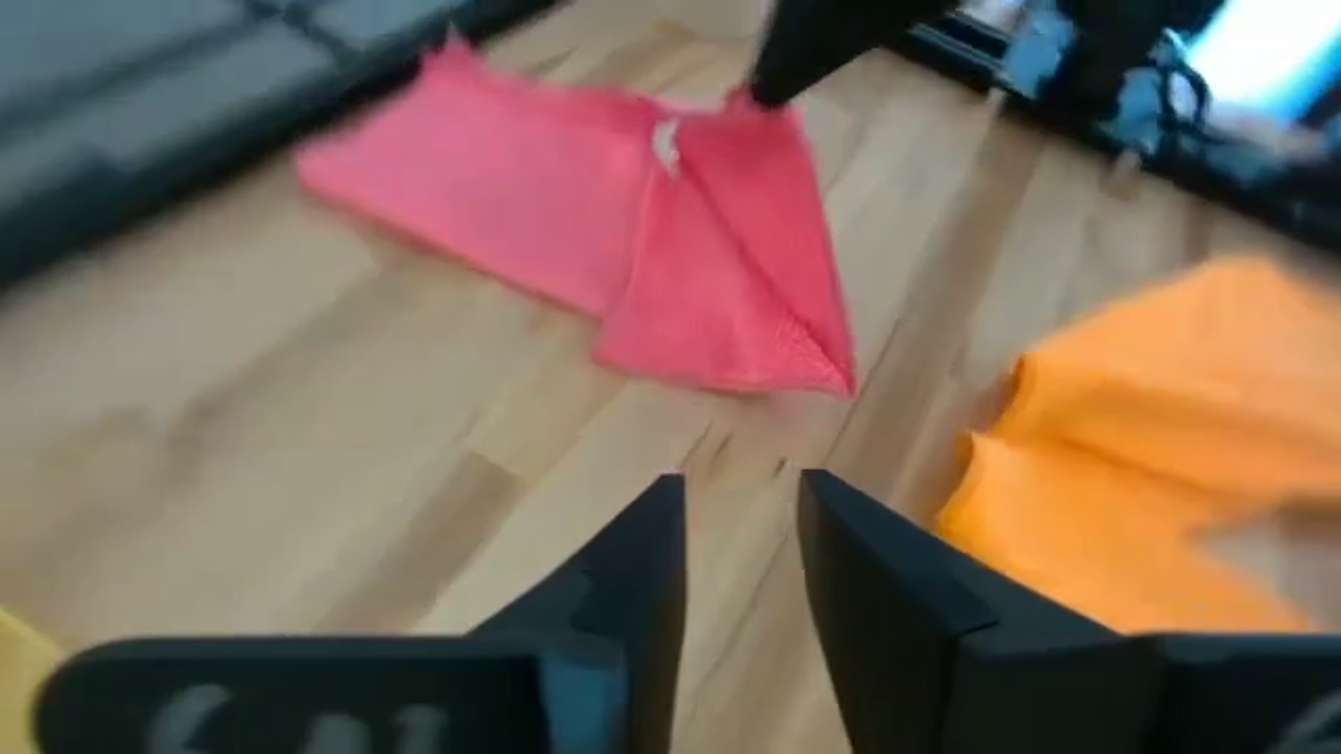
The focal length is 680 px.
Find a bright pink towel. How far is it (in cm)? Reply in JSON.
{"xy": [631, 202], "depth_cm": 38.3}
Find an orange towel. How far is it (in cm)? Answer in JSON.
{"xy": [1166, 430], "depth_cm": 32.2}
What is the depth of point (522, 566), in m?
0.263
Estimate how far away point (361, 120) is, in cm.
38.7
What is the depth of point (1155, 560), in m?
0.297
